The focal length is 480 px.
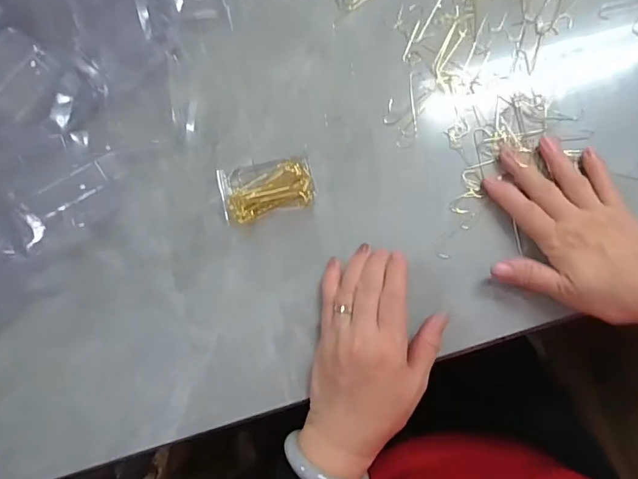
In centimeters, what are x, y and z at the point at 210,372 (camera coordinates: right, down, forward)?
(-8.6, 10.7, 38.6)

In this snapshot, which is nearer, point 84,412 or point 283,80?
point 84,412

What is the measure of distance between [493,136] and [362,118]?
11.6 centimetres

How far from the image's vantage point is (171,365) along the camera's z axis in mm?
390

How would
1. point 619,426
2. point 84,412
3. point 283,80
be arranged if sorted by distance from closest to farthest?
point 84,412, point 283,80, point 619,426

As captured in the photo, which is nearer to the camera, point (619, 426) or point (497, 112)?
point (497, 112)

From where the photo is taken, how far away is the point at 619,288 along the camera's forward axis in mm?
319

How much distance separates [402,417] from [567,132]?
281 mm

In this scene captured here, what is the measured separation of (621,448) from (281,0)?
75.6cm

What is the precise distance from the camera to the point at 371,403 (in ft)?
1.10

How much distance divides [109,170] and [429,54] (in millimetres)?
304

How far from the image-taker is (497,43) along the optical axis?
42.9cm

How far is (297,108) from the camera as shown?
429mm

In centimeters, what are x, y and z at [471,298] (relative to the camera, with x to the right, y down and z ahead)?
(12.4, 4.8, 38.4)

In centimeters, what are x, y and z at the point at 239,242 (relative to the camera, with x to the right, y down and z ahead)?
(-6.7, 0.3, 40.7)

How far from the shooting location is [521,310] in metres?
0.37

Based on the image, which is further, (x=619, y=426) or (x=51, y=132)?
(x=619, y=426)

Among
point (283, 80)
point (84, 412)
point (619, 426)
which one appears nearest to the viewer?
point (84, 412)

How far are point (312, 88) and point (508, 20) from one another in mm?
194

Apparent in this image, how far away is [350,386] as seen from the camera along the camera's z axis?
1.109 ft

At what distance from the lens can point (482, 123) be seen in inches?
16.29

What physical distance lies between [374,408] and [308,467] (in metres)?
0.06

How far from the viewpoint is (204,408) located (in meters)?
0.38
